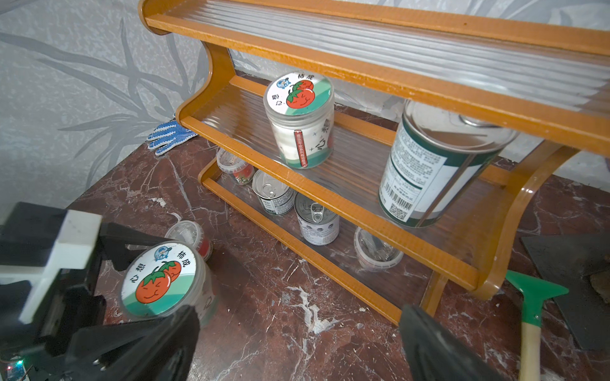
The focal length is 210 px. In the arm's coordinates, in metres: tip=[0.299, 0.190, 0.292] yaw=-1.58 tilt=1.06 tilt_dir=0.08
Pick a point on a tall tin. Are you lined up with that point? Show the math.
Tall tin: at (438, 165)
Spot straight below the gripper: (326, 336)
Gap right in the image ≈ 0.098 m
Gap up in the image ≈ 0.092 m
Image right, in the arm's axes = (cos(yaw), sin(yaw)) = (cos(-1.58), sin(-1.58)) = (-0.009, -1.000)
Image up, in the arm's axes = (-sin(yaw), cos(yaw)) = (1.000, -0.009)
Move = gap right * image right + gap up * image up = 0.098 * (-0.009, -1.000) + 0.092 * (1.000, -0.009) = (0.091, -0.099) m
Target = tip + move = (0.299, 0.190) + (0.091, -0.099) = (0.390, 0.091) m
Distance to move = sqrt(0.091^2 + (-0.099)^2) = 0.134 m
Lined up (within 0.02 m)? 0.134 >= 0.02, so no
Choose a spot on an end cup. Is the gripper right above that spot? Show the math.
End cup: at (376, 251)
Spot straight below the gripper: (326, 336)
Gap right in the image ≈ 0.080 m
Gap up in the image ≈ 0.095 m
Image right, in the arm's axes = (cos(yaw), sin(yaw)) = (cos(-1.58), sin(-1.58)) = (-0.009, -1.000)
Image up, in the arm's axes = (-sin(yaw), cos(yaw)) = (1.000, -0.009)
Move = gap right * image right + gap up * image up = 0.080 * (-0.009, -1.000) + 0.095 * (1.000, -0.009) = (0.094, -0.081) m
Target = tip + move = (0.299, 0.190) + (0.094, -0.081) = (0.393, 0.109) m
Distance to move = sqrt(0.094^2 + (-0.081)^2) = 0.124 m
Lined up (within 0.02 m)? 0.124 >= 0.02, so no
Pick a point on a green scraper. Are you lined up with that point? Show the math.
Green scraper: at (531, 303)
Spot straight below the gripper: (326, 336)
Gap right in the image ≈ 0.277 m
Gap up in the image ≈ 0.035 m
Image right, in the arm's axes = (cos(yaw), sin(yaw)) = (cos(-1.58), sin(-1.58)) = (-0.009, -1.000)
Image up, in the arm's axes = (-sin(yaw), cos(yaw)) = (1.000, -0.009)
Move = gap right * image right + gap up * image up = 0.277 * (-0.009, -1.000) + 0.035 * (1.000, -0.009) = (0.033, -0.277) m
Target = tip + move = (0.299, 0.190) + (0.033, -0.277) = (0.332, -0.087) m
Distance to move = sqrt(0.033^2 + (-0.277)^2) = 0.279 m
Lined up (within 0.02 m)? 0.279 >= 0.02, so no
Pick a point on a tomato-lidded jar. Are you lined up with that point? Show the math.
Tomato-lidded jar: at (158, 283)
Spot straight below the gripper: (326, 336)
Gap right in the image ≈ -0.170 m
Gap up in the image ≈ 0.039 m
Image right, in the arm's axes = (cos(yaw), sin(yaw)) = (cos(-1.58), sin(-1.58)) = (-0.009, -1.000)
Image up, in the arm's axes = (-sin(yaw), cos(yaw)) = (1.000, -0.009)
Move = gap right * image right + gap up * image up = -0.170 * (-0.009, -1.000) + 0.039 * (1.000, -0.009) = (0.041, 0.170) m
Target = tip + move = (0.299, 0.190) + (0.041, 0.170) = (0.340, 0.360) m
Distance to move = sqrt(0.041^2 + 0.170^2) = 0.175 m
Lined up (within 0.02 m)? 0.175 >= 0.02, so no
